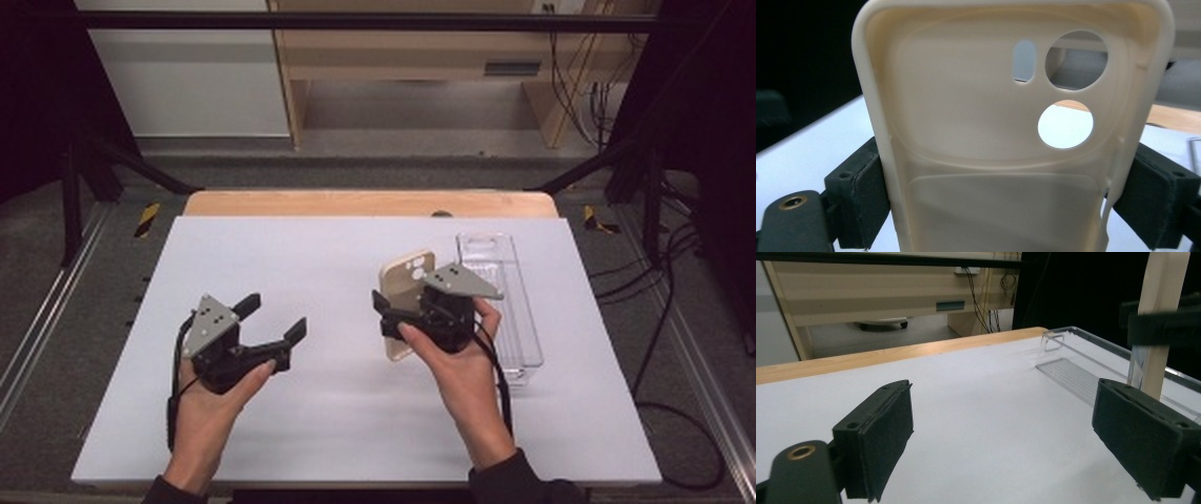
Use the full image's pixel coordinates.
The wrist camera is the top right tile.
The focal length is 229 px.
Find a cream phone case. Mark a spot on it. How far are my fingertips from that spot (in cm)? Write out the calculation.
Where the fingertips would meet: at (996, 138), depth ≈ 11.2 cm
Cream phone case: at (1008, 136), depth ≈ 7.1 cm
Ahead = object depth - fingertip depth = 7.1 - 11.2 = -4.1 cm
Right of the fingertips ≈ 0.1 cm
Down from the fingertips ≈ -0.3 cm
Total distance = √(ahead² + right² + down²) = √((-4.1)² + 0.1² + (-0.3)²) = 4.1 cm
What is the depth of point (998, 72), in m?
0.064
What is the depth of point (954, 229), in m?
0.084
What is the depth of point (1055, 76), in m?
1.745
